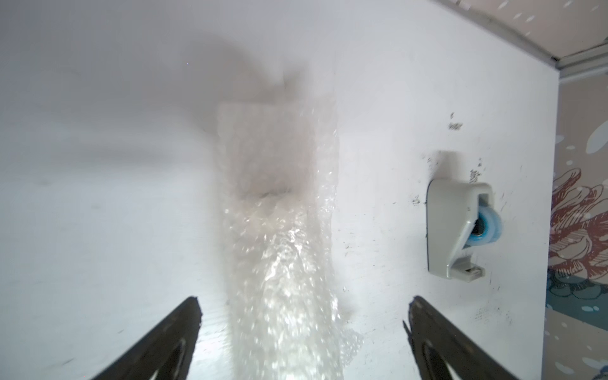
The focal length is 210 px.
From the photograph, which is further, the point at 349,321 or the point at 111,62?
the point at 349,321

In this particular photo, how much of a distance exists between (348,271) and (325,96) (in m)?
0.173

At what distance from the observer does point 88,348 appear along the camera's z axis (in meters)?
0.143

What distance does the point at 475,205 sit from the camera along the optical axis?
0.239 m

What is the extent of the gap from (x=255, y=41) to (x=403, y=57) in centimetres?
17.9

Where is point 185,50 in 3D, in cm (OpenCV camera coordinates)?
(-8.9, -9.6, 16.1)

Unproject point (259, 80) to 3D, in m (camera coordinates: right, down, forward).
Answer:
(-0.037, -0.086, 0.185)

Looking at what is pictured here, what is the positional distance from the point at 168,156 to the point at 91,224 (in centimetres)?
6.3

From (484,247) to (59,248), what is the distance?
49.6 cm

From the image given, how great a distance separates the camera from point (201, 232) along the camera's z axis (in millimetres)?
169

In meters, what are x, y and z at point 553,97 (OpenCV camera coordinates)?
(0.505, -0.167, 0.427)

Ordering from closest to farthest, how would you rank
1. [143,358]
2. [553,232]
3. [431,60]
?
[143,358]
[431,60]
[553,232]

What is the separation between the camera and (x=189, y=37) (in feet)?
0.532

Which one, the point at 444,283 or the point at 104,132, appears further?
the point at 444,283

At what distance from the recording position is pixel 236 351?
18.4 cm

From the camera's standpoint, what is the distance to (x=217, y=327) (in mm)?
177

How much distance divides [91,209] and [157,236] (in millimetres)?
42

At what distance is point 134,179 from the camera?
15.1 centimetres

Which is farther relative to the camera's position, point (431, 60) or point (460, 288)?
point (460, 288)

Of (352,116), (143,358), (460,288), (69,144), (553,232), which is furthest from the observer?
(553,232)

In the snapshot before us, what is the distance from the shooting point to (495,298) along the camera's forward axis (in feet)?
1.185

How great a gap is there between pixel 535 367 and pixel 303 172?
641 mm

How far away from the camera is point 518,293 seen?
0.394 m
